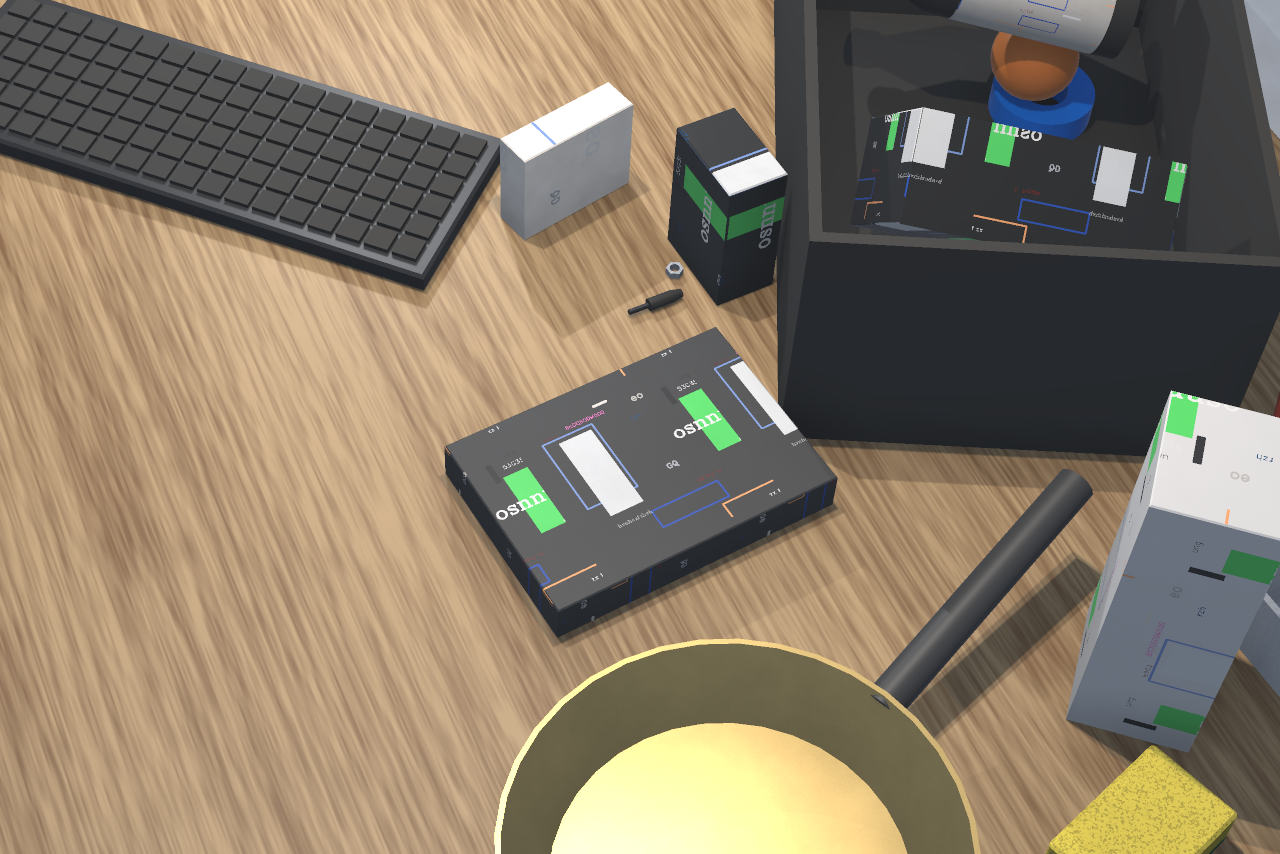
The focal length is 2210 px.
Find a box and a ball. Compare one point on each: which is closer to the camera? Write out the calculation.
Box: pixel (1011, 185), depth: about 122.8 cm
Ball: pixel (1032, 67), depth: about 141.7 cm
Depths: 122.8 < 141.7
Closer to the camera: box
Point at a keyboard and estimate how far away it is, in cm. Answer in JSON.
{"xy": [237, 141], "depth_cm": 140.7}
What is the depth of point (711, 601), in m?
1.230
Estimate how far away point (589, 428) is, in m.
1.266
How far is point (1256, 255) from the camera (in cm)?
122.7
